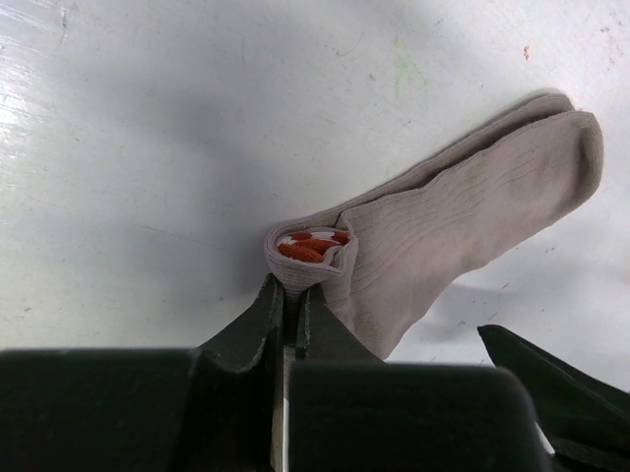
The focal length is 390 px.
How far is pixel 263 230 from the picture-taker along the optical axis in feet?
0.498

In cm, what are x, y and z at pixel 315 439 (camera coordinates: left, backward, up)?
(0.0, -2.9, -1.5)

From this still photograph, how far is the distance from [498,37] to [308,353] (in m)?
0.149

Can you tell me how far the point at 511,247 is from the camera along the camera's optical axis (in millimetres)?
227

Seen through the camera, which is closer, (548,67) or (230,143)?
(230,143)

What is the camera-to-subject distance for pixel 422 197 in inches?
6.88

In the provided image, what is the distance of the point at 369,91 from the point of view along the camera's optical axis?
0.141m

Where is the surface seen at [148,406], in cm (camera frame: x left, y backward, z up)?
(1.3, -3.1, -1.4)

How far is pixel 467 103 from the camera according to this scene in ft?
0.536

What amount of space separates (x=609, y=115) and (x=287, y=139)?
19.1 centimetres

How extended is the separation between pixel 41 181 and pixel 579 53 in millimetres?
224

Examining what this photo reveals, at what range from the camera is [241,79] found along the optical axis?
0.393ft

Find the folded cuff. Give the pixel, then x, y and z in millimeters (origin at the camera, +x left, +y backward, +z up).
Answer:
(310, 248), at (1, -149, -4)

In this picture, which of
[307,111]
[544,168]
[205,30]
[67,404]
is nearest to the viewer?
[67,404]

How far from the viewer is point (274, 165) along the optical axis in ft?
0.458

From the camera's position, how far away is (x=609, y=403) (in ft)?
0.496

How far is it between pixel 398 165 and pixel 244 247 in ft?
0.240

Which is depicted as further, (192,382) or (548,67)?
(548,67)
